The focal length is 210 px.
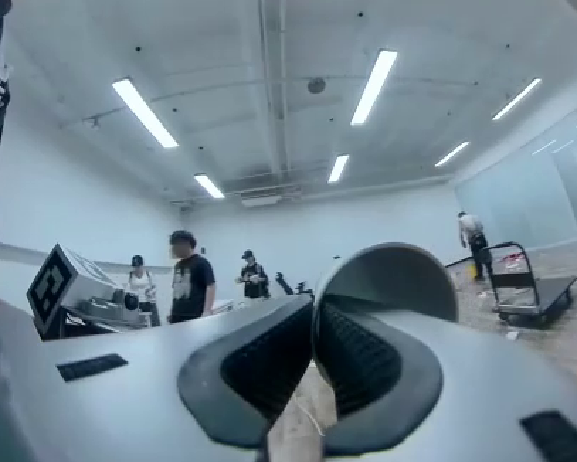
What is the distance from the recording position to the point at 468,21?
4.917 ft

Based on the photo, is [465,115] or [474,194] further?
[474,194]

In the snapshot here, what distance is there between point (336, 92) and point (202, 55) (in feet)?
7.094

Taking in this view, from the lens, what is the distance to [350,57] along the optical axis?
7.665 feet

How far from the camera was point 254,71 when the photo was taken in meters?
2.317

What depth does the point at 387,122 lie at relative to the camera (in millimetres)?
3886

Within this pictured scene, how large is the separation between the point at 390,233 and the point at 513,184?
3.552 m

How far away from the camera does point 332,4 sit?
1.575 metres

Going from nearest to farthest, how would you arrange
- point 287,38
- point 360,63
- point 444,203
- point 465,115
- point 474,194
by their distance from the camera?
point 287,38 → point 360,63 → point 465,115 → point 474,194 → point 444,203

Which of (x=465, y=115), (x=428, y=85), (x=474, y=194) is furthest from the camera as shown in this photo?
(x=474, y=194)

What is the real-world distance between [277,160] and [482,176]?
5665mm

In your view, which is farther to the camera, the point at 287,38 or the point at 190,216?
the point at 190,216

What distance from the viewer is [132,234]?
4.022m

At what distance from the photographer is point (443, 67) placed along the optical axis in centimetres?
243.0

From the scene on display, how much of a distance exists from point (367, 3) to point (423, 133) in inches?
151.68

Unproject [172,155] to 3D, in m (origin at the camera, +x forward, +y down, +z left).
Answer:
(3.888, -1.433, 2.364)

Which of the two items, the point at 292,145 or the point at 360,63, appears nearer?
the point at 360,63

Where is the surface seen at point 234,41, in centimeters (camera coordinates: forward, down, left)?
(189.5, -216.0, 70.3)

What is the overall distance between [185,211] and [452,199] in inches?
332.09

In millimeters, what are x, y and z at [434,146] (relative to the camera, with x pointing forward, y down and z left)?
(5046, -2352, -4256)

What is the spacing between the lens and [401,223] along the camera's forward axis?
18.912 feet

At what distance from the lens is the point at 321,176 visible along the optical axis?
217.25 inches

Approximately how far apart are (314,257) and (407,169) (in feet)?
12.484
